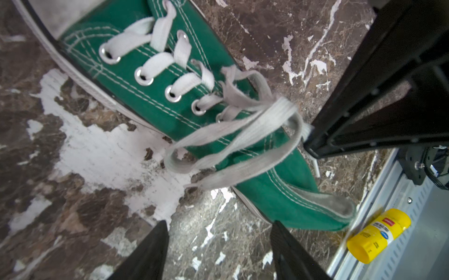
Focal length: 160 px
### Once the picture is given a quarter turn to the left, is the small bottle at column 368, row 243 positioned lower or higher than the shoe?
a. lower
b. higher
b

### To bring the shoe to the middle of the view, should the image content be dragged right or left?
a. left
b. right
b

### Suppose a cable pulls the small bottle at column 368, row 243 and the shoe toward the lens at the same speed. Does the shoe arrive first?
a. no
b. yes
b

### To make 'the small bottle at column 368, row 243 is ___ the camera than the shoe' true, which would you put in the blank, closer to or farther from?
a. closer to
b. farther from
b

